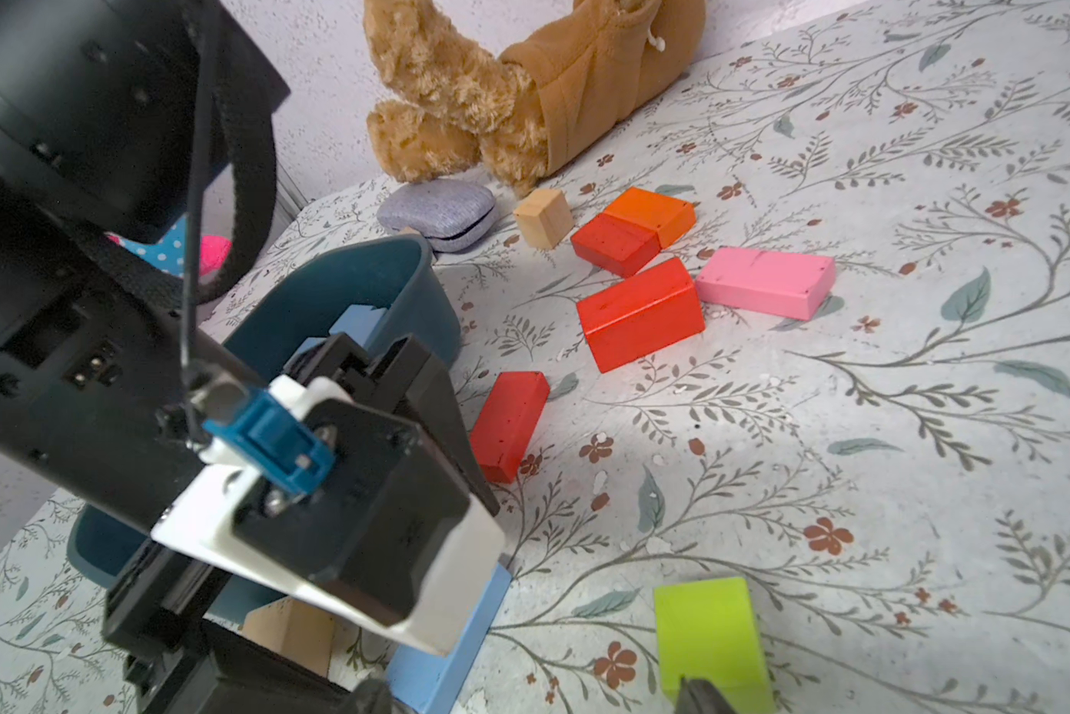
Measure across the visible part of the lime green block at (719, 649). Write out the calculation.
Physical size ≈ 3.0 cm
Opposite edges: (658, 658), (761, 644)
Size in pixels = √((761 - 658)² + (658 - 644)²) = 104 px
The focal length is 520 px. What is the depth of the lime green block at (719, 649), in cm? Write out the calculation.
Depth = focal length × physical size / size in pixels = 520 × 3.0 / 104 = 15.0 cm
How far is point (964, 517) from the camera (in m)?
0.173
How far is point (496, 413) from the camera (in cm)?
28.1
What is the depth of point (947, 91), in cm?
31.3
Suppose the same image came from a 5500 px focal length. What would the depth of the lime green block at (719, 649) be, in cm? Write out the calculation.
Depth = focal length × physical size / size in pixels = 5500 × 3.0 / 104 = 158.7 cm
